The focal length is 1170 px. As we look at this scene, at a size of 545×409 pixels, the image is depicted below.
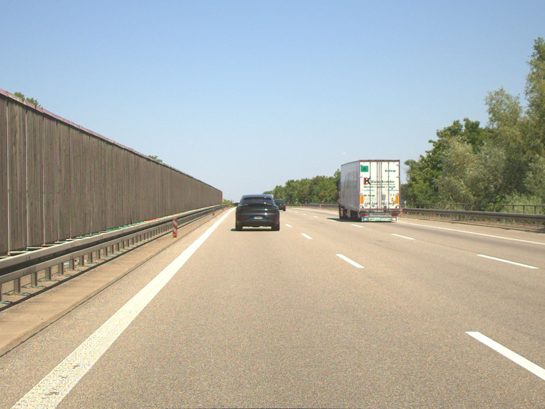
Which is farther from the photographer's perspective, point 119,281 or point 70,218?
point 70,218

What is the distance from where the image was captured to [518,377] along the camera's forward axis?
33.4 feet

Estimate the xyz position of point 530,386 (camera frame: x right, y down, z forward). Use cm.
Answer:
(212, 149, 963)

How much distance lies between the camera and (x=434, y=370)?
1049 centimetres

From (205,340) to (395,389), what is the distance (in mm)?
3455

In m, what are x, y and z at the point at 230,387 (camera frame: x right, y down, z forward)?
(-0.34, 1.48, 9.51)

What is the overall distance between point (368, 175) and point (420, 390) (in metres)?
63.9

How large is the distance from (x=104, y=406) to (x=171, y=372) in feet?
5.94

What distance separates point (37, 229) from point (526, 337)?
12.8 metres

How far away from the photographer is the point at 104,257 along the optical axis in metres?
24.6

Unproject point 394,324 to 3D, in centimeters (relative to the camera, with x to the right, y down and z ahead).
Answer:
(150, 147, 1439)

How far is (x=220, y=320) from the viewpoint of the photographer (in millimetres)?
14546

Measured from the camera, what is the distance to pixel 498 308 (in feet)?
54.6

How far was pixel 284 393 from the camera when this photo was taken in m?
9.20

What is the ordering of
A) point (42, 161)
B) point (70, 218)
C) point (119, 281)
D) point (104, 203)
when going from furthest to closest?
point (104, 203), point (70, 218), point (42, 161), point (119, 281)

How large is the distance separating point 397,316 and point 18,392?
7269 millimetres

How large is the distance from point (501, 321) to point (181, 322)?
159 inches

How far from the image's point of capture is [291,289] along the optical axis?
64.5ft

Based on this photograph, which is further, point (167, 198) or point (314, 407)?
point (167, 198)

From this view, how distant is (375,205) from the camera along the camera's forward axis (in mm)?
72849

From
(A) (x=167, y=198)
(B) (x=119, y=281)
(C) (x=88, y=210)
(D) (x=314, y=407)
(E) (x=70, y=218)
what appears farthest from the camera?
(A) (x=167, y=198)

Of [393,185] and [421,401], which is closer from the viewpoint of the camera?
[421,401]

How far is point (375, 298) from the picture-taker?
18.1 meters
